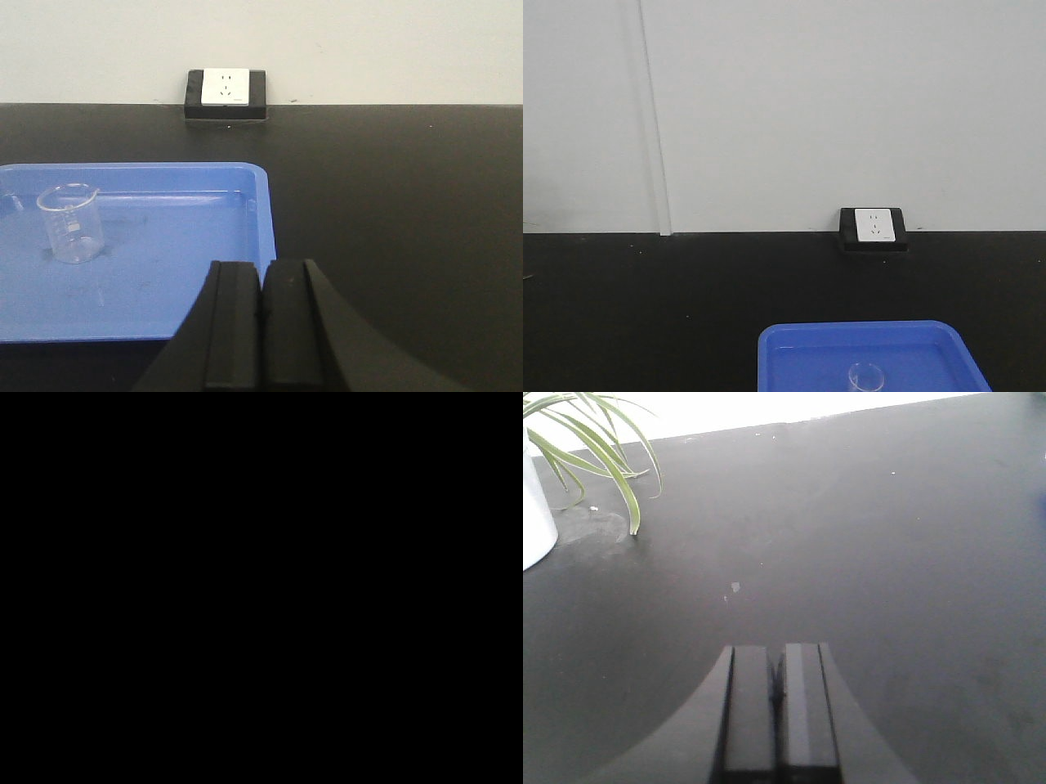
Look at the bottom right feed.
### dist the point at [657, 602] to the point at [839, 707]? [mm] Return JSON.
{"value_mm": 296}

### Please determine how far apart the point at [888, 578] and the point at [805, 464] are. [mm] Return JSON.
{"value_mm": 286}

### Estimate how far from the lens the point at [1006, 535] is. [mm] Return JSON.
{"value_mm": 371}

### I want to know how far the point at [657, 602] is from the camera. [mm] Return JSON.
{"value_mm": 361}

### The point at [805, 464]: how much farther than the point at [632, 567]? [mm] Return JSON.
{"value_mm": 163}

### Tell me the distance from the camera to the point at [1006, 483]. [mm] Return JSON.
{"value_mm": 449}

